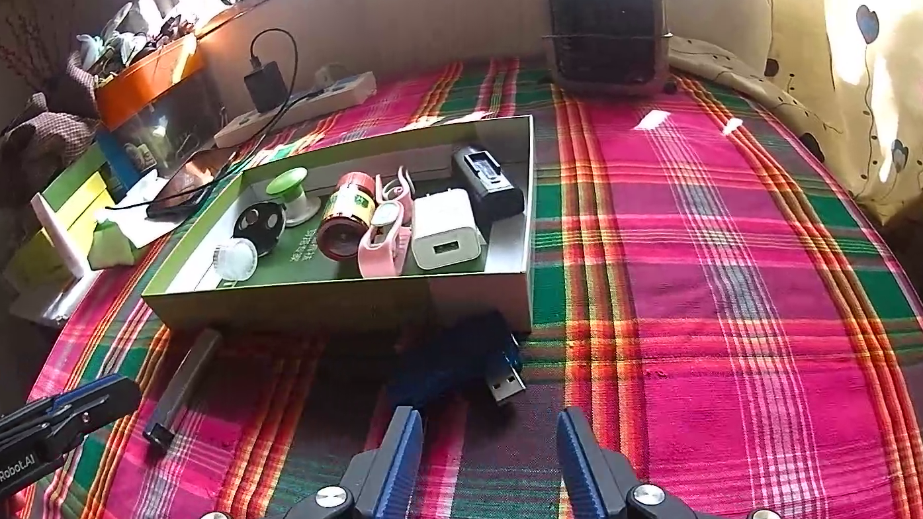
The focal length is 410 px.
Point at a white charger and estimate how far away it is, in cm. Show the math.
Pixel: (445, 237)
Edges: (411, 237), (474, 221)
Apparent size = sqrt((474 - 411)^2 + (237 - 221)^2) = 65 px
Real size: about 3.2 cm
Depth = focal length * real size / apparent size = 410 * 3.2 / 65 = 20.2 cm
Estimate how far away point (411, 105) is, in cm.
40.4
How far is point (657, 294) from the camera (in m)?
0.175
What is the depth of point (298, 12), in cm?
45.4
